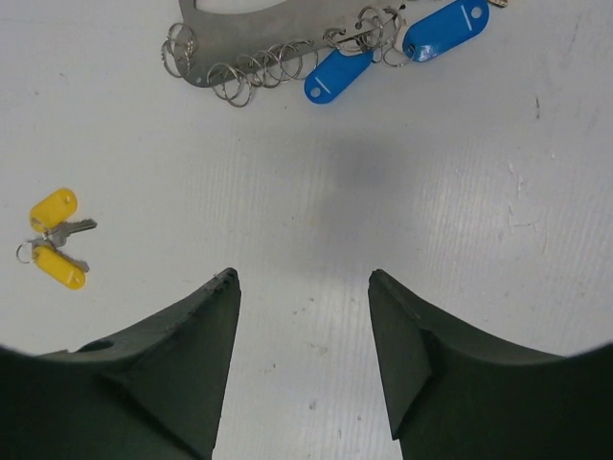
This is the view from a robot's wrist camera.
### camera to the spot at pixel column 239, row 20 distance pls
Use cm.
about 24 cm

### How far away from the viewer does the spot at pixel column 281, row 34 sit? Use cm.
about 23 cm

### How far is the spot at pixel column 560, row 151 from me, looking through this camera? Use cm.
about 21 cm

### Of the spot at pixel column 243, row 20 and the spot at pixel column 31, row 331, which has the smaller depth?
the spot at pixel column 243, row 20

### What's the distance between the spot at pixel column 239, row 20 and the spot at pixel column 31, row 331? Use cm.
about 32 cm

